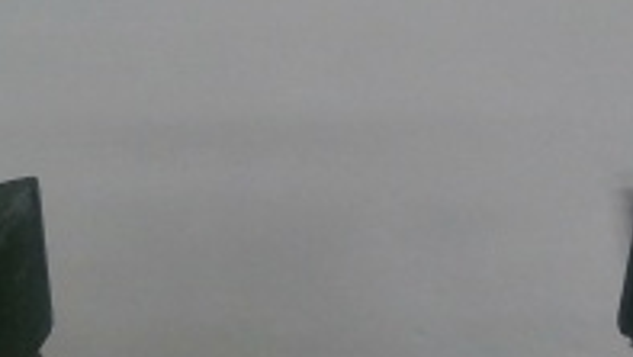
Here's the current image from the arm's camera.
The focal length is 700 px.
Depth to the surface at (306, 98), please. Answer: 0.187m
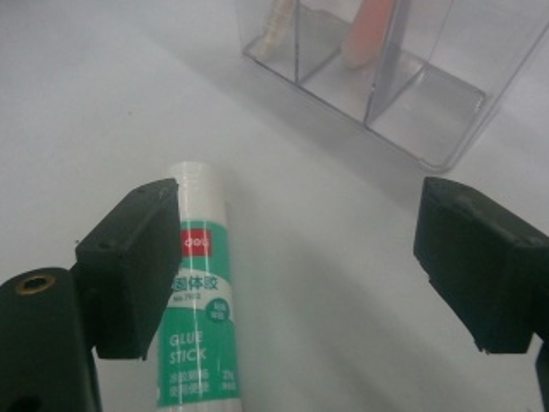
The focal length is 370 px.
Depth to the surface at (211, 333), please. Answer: 0.114m
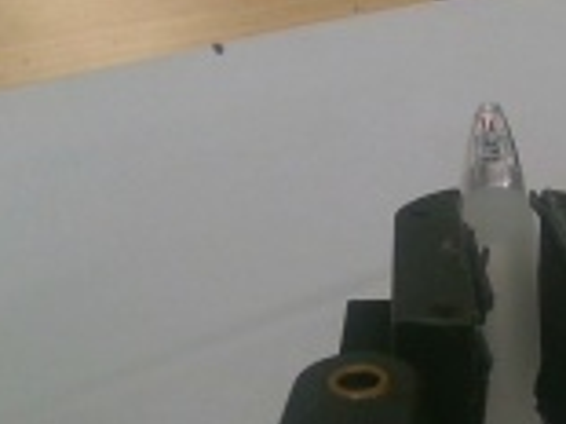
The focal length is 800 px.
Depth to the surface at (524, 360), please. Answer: 0.089m
